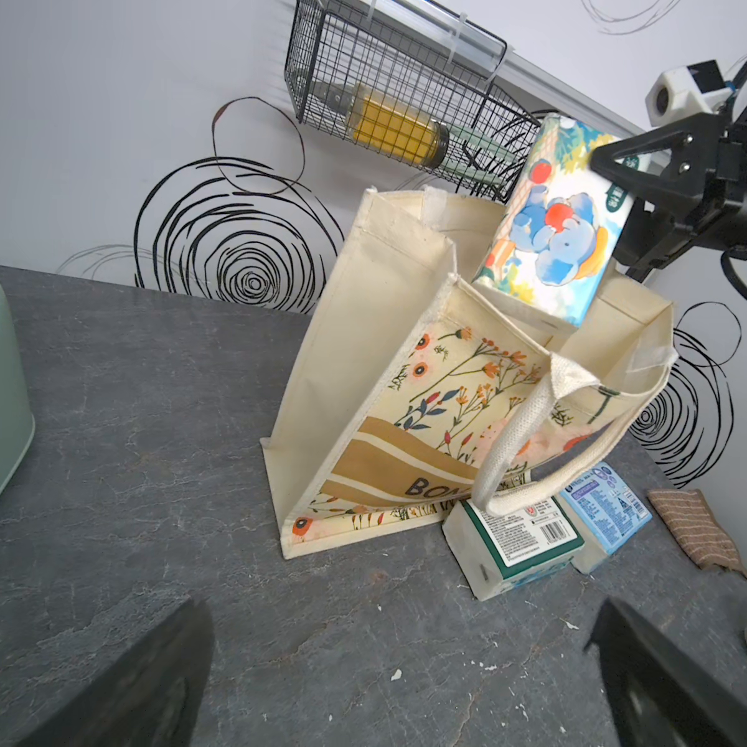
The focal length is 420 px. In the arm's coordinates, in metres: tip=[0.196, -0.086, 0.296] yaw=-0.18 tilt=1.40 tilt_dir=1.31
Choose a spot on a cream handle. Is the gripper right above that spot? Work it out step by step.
Cream handle: at (514, 446)
Going straight down, the gripper lands: below the image
Error right in the image ≈ 0.131 m
Error up in the image ≈ 0.180 m
Image right, in the arm's axes = (cos(yaw), sin(yaw)) = (cos(-0.18), sin(-0.18)) = (0.984, -0.179)
Image up, in the arm's axes = (-sin(yaw), cos(yaw)) = (0.179, 0.984)
Move = error right * image right + error up * image up = 0.131 * (0.984, -0.179) + 0.180 * (0.179, 0.984) = (0.161, 0.154) m
New position = tip + move = (0.196, -0.086) + (0.161, 0.154) = (0.357, 0.068) m
Distance to move = sqrt(0.161^2 + 0.154^2) = 0.223 m
Lined up (within 0.02 m)? 0.223 >= 0.02, so no
